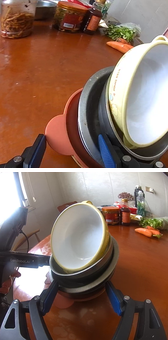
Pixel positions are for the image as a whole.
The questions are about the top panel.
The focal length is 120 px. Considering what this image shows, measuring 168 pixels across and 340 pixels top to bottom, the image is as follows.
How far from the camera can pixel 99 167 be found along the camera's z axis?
0.325 feet

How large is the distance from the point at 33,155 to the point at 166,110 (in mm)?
161

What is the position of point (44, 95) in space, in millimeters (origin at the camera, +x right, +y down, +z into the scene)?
(-63, 18, 176)

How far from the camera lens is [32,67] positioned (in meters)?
0.206

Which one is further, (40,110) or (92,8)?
(92,8)

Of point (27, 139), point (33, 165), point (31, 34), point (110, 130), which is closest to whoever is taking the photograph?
point (33, 165)

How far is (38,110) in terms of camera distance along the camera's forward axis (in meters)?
0.157

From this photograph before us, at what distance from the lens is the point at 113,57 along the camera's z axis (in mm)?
354

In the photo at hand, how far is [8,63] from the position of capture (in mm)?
192

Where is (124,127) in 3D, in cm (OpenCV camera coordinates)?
(3.4, 3.4, 8.5)

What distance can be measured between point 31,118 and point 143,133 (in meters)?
0.147

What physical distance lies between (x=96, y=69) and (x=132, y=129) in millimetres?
182

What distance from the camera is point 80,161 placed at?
99mm

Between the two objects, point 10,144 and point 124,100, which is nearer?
point 124,100

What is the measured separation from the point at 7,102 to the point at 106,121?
0.469 ft

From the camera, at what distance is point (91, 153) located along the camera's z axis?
0.312 feet

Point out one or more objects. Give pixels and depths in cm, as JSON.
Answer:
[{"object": "orange-lidded jar", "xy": [70, 17], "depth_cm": 32.0}, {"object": "grey speckled plate", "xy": [87, 106], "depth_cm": 11.8}, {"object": "round wooden table", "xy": [14, 79], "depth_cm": 17.5}, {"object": "yellow bowl", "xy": [153, 94], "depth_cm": 13.1}, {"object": "salmon-pink plate", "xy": [55, 134], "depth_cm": 10.9}, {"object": "sauce bottle", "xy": [93, 19], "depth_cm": 35.6}]

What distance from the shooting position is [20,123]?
13.4 centimetres
